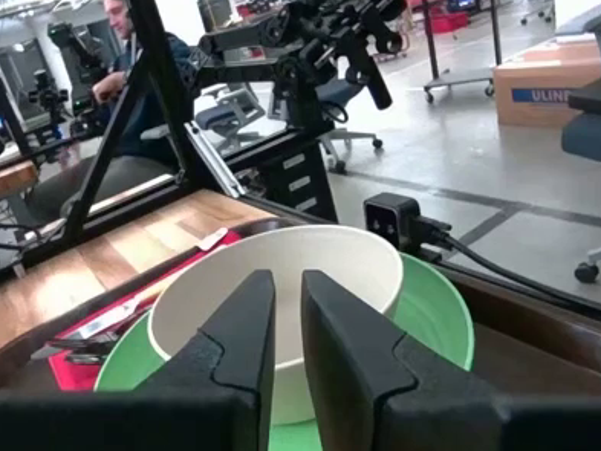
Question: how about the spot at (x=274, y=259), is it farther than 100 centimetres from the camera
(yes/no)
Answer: no

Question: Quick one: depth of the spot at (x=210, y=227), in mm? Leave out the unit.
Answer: 668

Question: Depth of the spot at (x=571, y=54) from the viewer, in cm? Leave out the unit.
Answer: 311.0

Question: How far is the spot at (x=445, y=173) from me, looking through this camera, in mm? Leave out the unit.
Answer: 2988

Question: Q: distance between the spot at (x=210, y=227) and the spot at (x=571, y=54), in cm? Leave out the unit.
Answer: 317.2

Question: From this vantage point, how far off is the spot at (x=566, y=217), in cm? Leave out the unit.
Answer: 223.0

